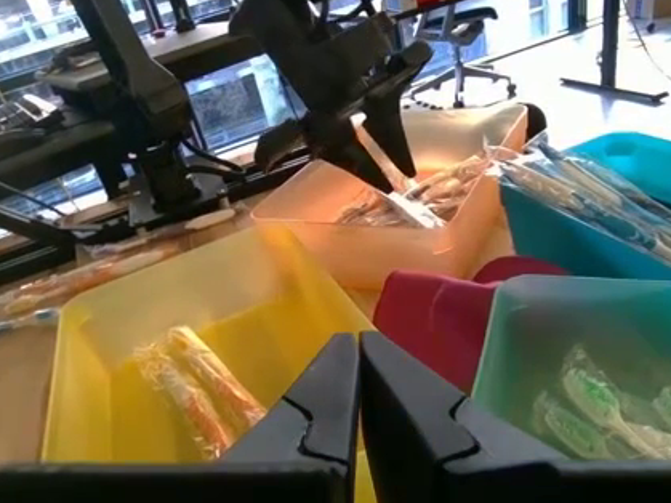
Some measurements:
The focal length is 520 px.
Taking depth into account, the spot at x=660, y=12 and the spot at x=636, y=141 are 452.2 centimetres apart.
In camera coordinates, the spot at x=466, y=354 has a depth of 30.2 centimetres.
The spot at x=385, y=449 sits 8.2 centimetres from the camera.
From the spot at x=436, y=71 to the spot at x=466, y=354 it is 370.4 centimetres.
